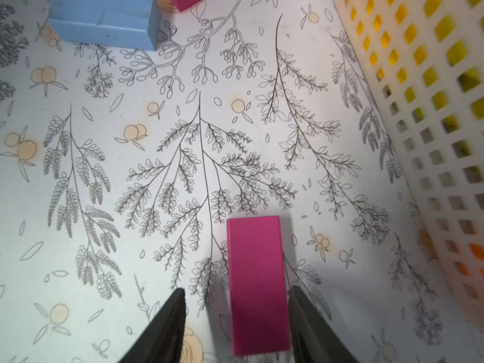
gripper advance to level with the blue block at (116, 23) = 3.7 in
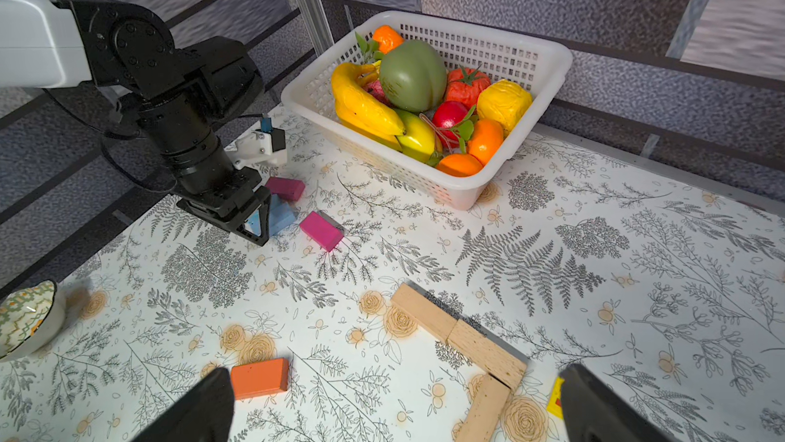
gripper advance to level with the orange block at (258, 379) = 6.8 in
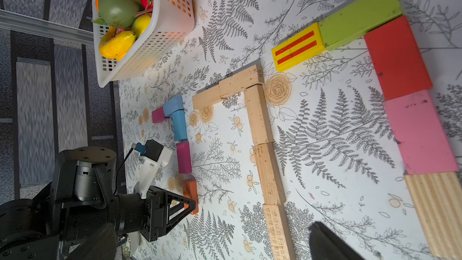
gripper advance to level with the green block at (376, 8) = 5.5 in
